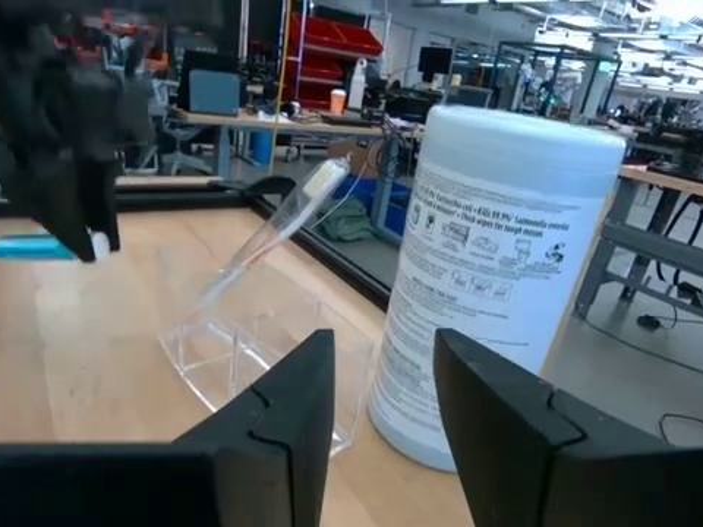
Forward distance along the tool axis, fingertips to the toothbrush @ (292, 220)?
252 millimetres
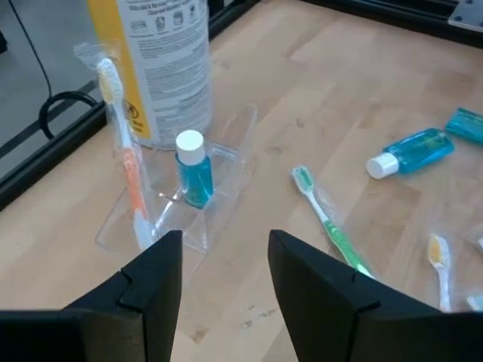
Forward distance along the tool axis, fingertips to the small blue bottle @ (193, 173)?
175 millimetres
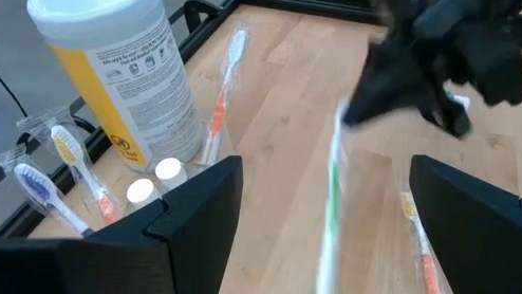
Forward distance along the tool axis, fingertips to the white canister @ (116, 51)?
190 millimetres
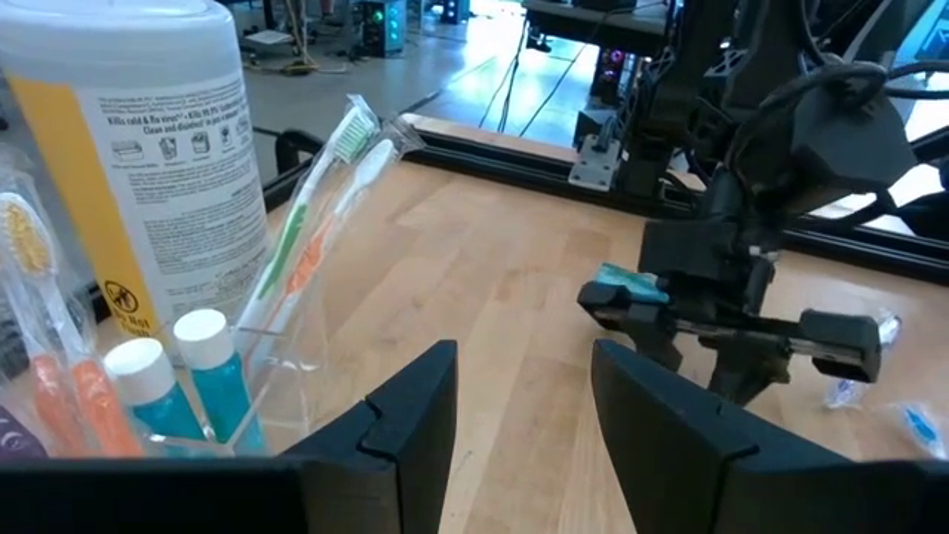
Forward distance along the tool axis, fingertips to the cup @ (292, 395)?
170 millimetres
